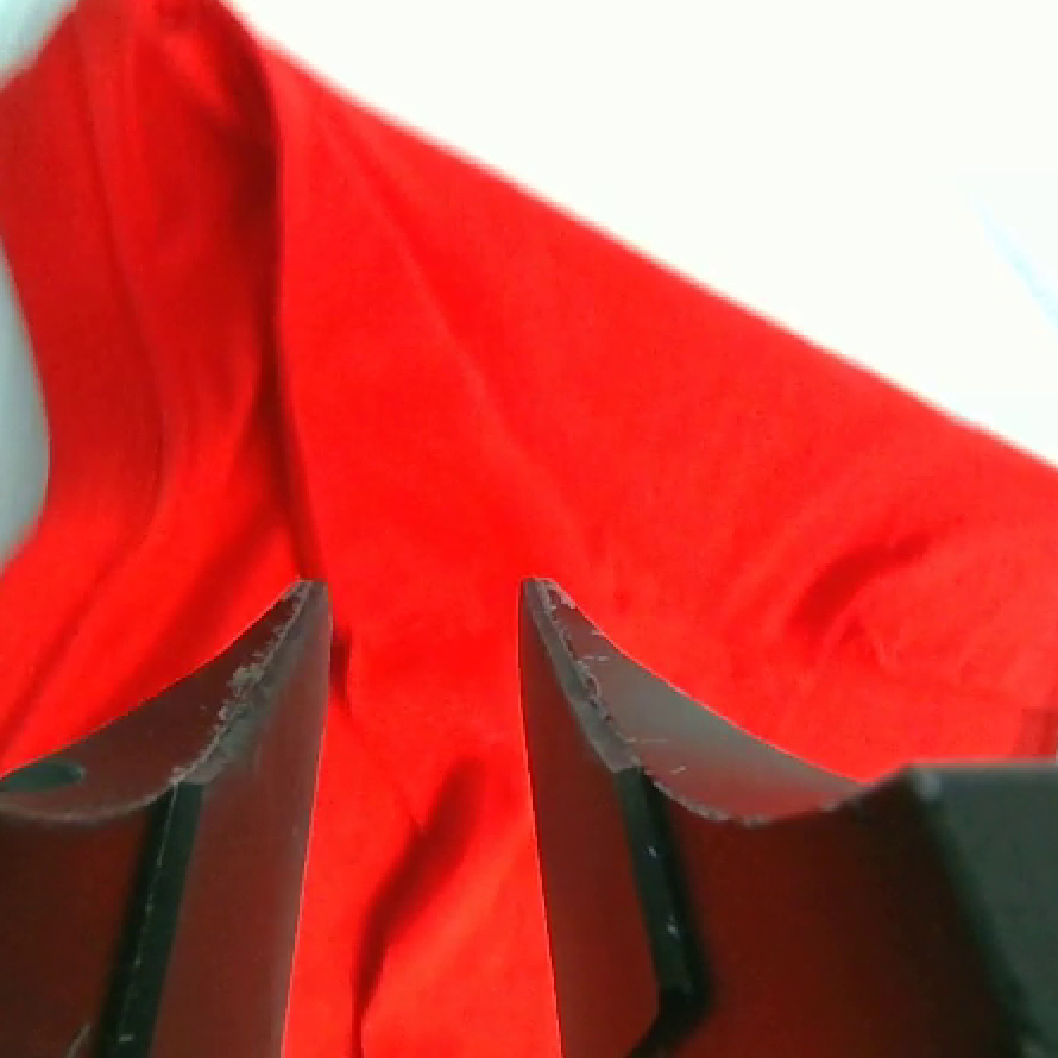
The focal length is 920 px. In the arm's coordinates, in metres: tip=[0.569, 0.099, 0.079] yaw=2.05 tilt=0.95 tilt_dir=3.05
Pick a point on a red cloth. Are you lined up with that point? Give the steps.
Red cloth: pixel (336, 357)
Spot straight below the gripper: (252, 541)
Error right in the picture ≈ 0.018 m
Error up in the picture ≈ 0.038 m
Picture right, in the arm's axes = (cos(yaw), sin(yaw)) = (cos(2.05), sin(2.05)) = (-0.461, 0.887)
Picture up, in the arm's axes = (-sin(yaw), cos(yaw)) = (-0.887, -0.461)
Move = error right · picture right + error up · picture up = 0.018 · (-0.461, 0.887) + 0.038 · (-0.887, -0.461) = (-0.042, -0.002) m
Goal = tip + move = (0.569, 0.099) + (-0.042, -0.002) = (0.527, 0.097) m
Length of the move = √((-0.042)² + (-0.002)²) = 0.042 m
Lined up (within 0.02 m)? 0.042 ≥ 0.02, so no
